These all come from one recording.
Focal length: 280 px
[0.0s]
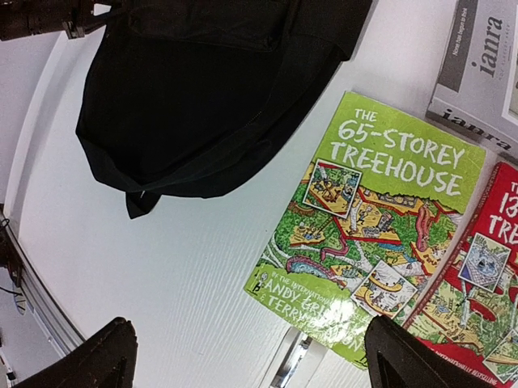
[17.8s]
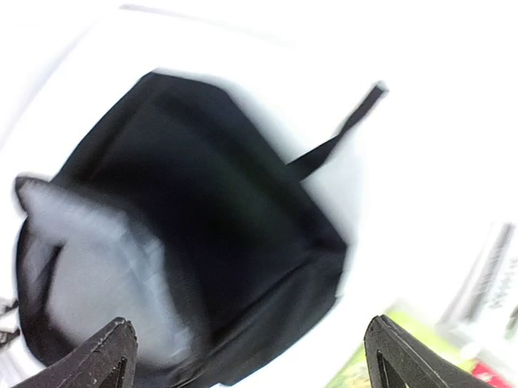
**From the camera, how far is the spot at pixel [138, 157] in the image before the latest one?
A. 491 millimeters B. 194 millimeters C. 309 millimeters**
C

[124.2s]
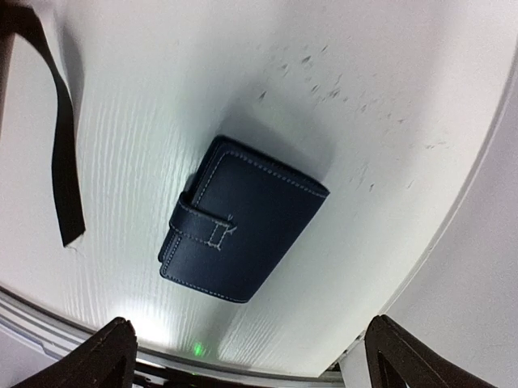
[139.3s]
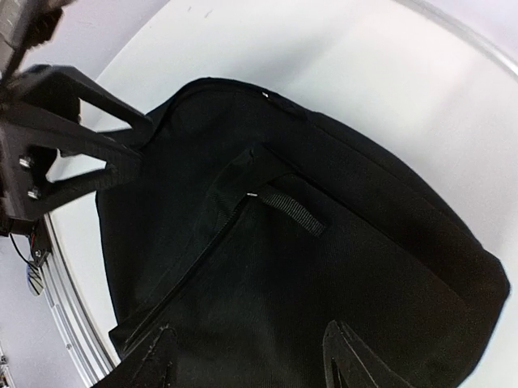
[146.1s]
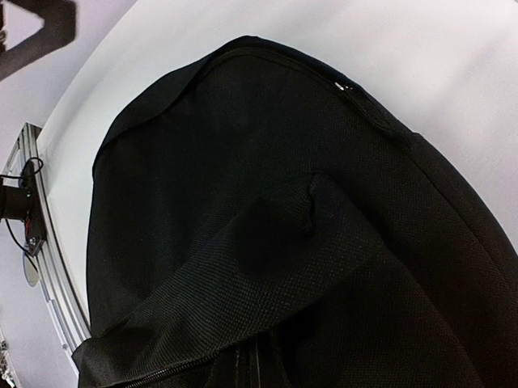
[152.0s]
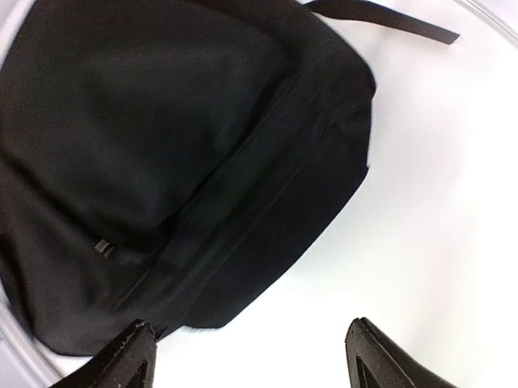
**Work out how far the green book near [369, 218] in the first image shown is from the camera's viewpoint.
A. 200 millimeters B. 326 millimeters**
A

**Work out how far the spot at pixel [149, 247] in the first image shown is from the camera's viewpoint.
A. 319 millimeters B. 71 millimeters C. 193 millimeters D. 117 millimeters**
A

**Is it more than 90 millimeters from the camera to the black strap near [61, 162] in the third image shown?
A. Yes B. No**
A

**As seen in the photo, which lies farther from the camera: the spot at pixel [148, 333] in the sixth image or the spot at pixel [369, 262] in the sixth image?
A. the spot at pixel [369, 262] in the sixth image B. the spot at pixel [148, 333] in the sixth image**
A

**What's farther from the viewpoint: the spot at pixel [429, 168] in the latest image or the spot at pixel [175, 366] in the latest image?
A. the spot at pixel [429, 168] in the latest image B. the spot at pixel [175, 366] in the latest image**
B

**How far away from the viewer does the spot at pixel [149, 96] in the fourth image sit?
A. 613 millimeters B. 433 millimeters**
B

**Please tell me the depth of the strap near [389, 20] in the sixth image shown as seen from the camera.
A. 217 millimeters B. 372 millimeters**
A

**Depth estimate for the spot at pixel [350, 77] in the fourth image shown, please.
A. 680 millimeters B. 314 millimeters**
B

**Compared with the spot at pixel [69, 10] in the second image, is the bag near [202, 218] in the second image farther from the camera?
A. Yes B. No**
B

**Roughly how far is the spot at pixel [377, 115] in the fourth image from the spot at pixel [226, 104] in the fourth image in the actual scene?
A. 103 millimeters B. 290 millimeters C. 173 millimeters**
C

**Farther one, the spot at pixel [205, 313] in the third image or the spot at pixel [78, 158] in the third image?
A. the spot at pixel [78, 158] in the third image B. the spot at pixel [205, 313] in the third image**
B

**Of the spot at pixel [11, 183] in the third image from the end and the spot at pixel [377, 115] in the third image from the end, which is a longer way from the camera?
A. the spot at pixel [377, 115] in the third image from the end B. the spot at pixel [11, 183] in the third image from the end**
A

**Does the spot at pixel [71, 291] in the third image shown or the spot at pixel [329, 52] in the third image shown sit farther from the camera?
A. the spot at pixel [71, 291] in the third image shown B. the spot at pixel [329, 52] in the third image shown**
A

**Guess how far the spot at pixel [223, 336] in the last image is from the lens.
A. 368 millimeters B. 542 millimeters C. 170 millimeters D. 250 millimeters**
D

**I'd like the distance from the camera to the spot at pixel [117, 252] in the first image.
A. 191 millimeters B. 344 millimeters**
B

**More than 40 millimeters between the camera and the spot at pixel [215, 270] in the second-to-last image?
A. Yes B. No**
A

